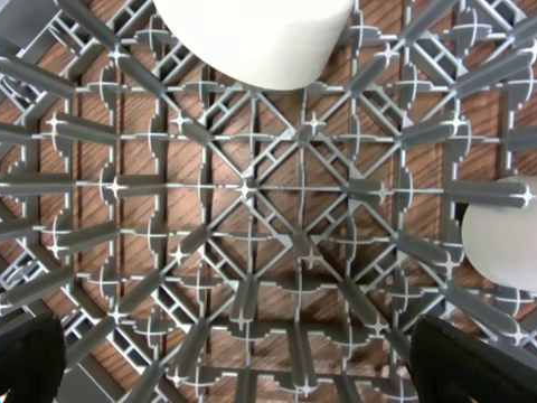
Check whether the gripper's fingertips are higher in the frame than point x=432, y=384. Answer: yes
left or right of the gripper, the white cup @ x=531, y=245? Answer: right
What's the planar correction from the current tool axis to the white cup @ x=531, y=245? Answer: right: 15.5cm, then down: 2.9cm
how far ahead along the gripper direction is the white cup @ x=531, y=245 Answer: 9.1cm
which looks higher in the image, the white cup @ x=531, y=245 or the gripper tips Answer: the white cup @ x=531, y=245
